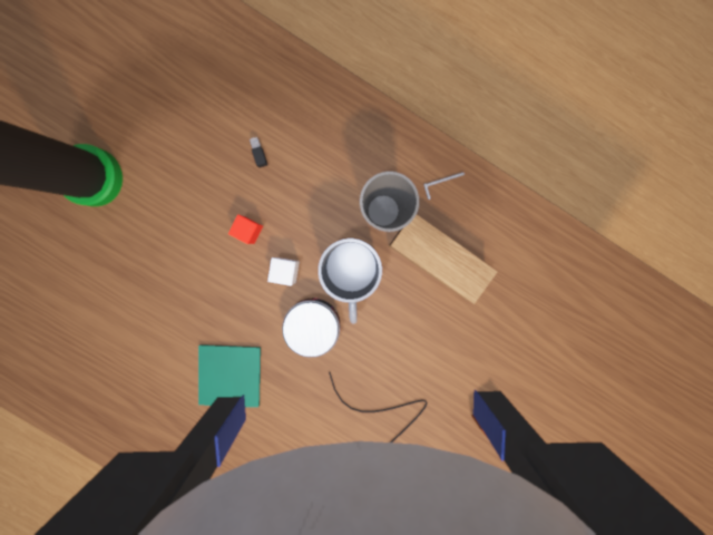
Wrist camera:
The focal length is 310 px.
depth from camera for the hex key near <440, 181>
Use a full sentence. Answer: The depth of the hex key near <440, 181> is 46.9 cm.
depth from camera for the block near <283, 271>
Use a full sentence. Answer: The depth of the block near <283, 271> is 44.9 cm.
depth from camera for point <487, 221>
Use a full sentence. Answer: The depth of point <487, 221> is 47.7 cm.
